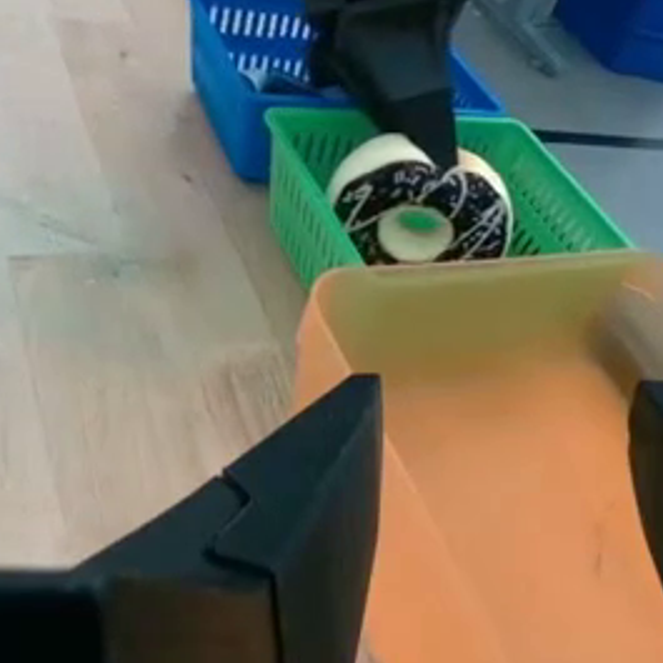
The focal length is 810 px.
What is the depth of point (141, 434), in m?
0.277
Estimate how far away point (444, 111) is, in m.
0.338
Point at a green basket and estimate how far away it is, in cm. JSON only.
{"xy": [561, 223], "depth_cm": 41.2}
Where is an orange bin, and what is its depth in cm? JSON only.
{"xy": [516, 614], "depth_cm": 27.7}
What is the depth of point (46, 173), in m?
0.356
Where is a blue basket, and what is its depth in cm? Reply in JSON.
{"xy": [251, 28], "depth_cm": 45.5}
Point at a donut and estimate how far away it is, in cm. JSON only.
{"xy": [424, 213], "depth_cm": 34.1}
